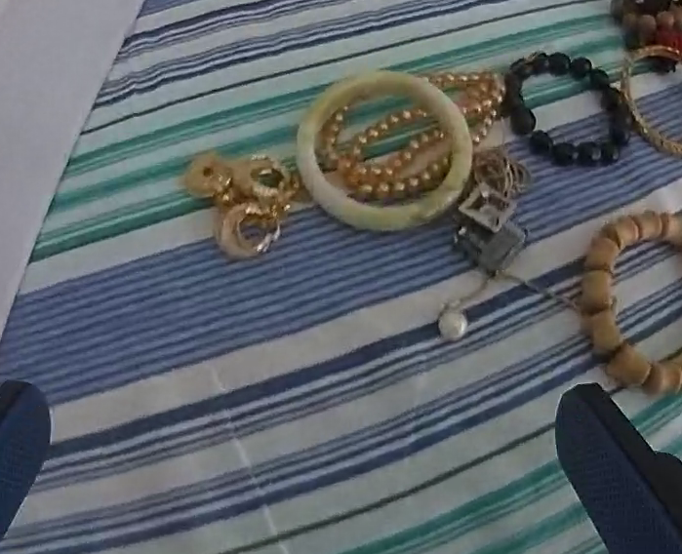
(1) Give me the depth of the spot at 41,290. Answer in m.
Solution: 0.238
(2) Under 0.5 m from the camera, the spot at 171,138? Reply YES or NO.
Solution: YES
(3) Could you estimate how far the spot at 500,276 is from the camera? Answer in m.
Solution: 0.250
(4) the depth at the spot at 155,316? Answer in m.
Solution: 0.236
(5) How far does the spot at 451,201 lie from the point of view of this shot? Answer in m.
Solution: 0.251
